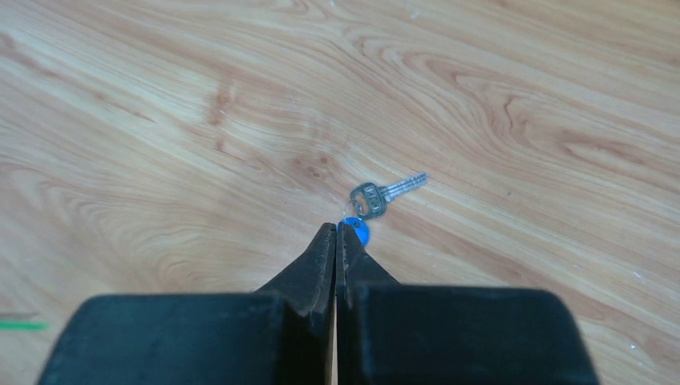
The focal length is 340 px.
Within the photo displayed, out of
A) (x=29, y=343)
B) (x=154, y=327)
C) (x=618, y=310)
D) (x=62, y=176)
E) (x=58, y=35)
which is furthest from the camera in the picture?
(x=58, y=35)

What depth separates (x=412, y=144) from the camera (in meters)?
0.234

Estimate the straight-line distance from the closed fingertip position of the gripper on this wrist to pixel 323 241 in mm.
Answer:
30

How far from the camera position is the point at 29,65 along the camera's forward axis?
0.943 feet

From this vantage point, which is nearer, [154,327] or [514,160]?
[154,327]

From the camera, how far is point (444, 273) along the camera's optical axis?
21.3 centimetres

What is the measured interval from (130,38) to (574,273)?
14.46 inches

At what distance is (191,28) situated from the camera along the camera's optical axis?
0.276 metres

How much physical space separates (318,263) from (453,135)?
16.8 centimetres

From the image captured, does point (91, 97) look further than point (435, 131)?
Yes

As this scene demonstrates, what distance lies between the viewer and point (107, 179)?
25.5cm

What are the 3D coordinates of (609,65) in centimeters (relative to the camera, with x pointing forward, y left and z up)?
(22.9, -18.4, 8.4)

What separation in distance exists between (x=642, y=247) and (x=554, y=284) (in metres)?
0.057

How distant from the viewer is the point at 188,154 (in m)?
0.252

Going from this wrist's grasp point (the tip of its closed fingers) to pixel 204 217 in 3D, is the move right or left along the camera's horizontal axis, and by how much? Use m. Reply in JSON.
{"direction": "left", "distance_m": 0.086}

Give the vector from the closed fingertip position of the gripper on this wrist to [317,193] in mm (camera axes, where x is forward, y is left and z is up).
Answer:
(85, 7, 16)

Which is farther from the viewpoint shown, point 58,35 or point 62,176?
point 58,35

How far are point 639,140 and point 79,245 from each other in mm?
386

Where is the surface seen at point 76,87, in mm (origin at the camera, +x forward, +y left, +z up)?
(277, 212, 84)

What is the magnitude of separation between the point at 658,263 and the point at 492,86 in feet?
0.477

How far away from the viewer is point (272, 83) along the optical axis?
10.11 inches

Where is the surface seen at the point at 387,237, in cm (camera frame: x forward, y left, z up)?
(22.2, -3.3, -3.0)

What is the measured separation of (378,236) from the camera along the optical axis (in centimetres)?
22.3

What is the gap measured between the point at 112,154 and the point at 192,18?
0.412 ft

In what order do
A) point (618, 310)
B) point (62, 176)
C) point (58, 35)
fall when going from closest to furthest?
point (618, 310) < point (62, 176) < point (58, 35)

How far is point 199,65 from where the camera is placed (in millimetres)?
268

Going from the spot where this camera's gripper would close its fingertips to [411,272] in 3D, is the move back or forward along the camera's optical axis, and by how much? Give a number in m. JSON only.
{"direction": "forward", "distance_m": 0.067}
